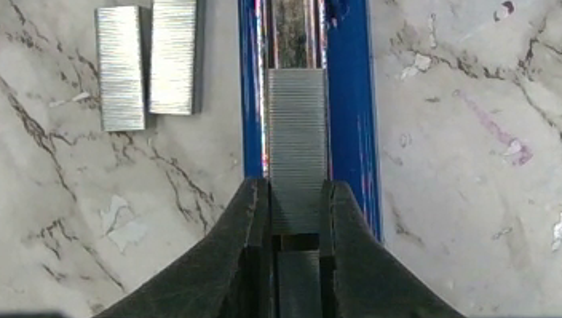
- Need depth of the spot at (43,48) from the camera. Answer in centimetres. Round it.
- Around 19 cm.
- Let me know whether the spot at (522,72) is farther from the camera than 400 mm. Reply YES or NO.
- NO
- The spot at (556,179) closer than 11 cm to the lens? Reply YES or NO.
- NO
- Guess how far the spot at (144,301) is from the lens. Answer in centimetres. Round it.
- That's 9 cm.
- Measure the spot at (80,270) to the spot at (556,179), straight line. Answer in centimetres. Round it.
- The distance is about 13 cm.
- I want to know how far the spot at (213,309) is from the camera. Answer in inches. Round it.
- Estimated at 3 in.
